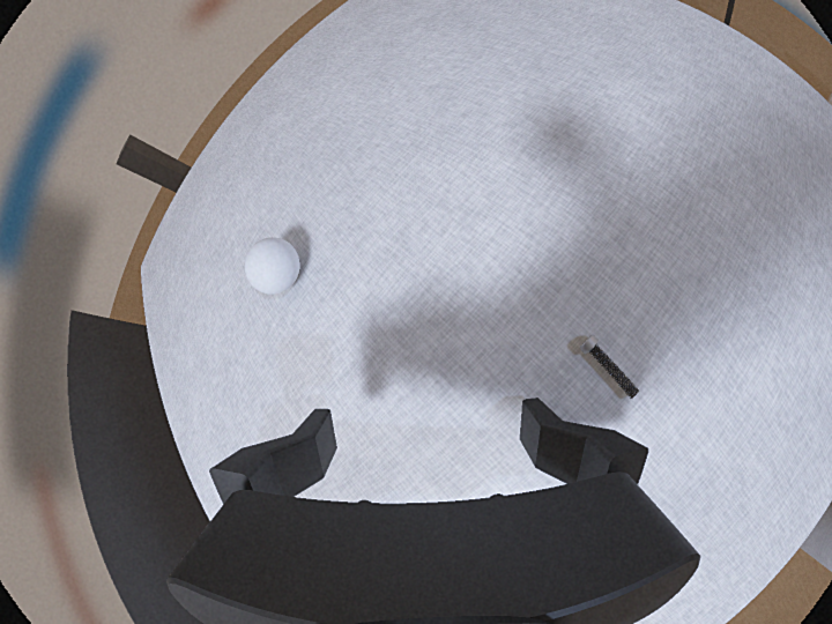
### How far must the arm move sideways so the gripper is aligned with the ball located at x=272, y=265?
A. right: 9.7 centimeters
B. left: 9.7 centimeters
B

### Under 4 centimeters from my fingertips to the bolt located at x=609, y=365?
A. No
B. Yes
A

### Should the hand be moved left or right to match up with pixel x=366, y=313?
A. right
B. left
B

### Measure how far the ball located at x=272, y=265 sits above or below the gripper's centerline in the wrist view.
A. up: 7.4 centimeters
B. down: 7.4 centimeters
A

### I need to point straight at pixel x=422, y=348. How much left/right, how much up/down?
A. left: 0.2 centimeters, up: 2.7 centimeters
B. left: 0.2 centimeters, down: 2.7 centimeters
A

